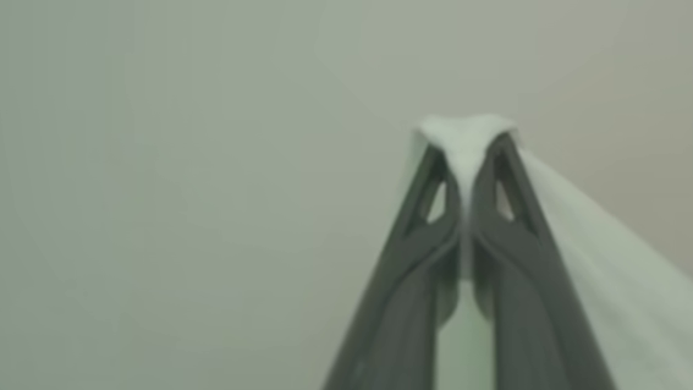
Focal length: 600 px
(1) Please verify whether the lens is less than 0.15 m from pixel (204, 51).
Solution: No.
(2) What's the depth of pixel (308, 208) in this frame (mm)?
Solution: 371 mm.
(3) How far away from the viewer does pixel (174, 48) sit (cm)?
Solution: 36.4 cm.
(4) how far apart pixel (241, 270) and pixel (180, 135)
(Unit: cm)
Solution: 8.7 cm.
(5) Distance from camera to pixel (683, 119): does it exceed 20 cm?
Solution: Yes.
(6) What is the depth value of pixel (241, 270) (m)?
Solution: 0.367 m.
